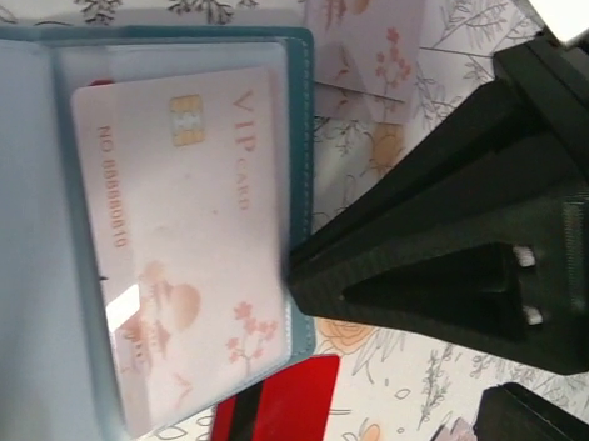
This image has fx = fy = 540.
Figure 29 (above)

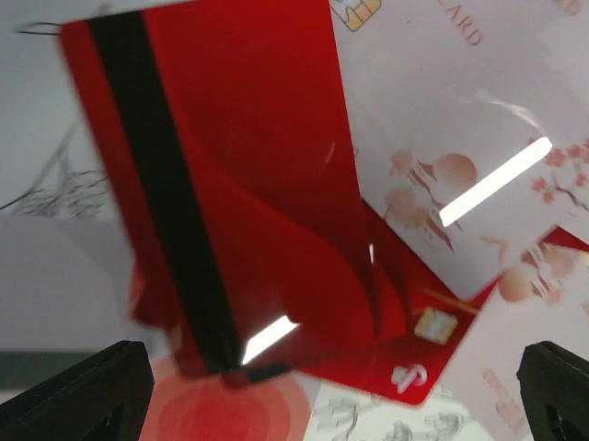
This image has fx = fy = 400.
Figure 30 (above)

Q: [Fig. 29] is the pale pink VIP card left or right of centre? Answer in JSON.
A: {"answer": "left"}
